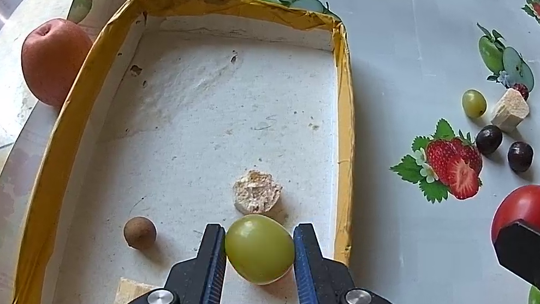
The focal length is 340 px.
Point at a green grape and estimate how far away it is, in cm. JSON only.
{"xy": [257, 243], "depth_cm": 11.4}
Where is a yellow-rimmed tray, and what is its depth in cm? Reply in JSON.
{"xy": [197, 88], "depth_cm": 27.0}
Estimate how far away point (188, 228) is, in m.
0.219
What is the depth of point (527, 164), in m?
0.234
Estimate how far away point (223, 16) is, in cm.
28.1
